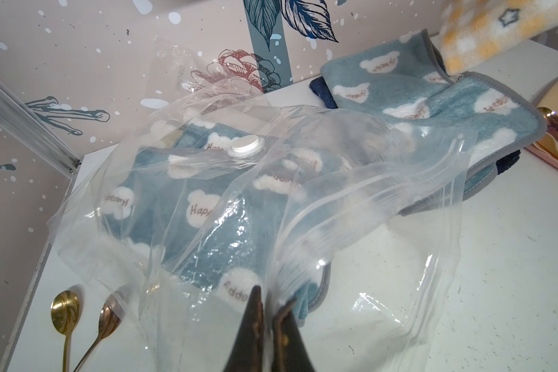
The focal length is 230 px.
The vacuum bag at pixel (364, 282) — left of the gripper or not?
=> no
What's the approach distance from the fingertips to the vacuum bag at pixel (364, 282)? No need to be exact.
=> approx. 140 millimetres
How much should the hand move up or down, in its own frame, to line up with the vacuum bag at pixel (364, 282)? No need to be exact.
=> down by 178 millimetres
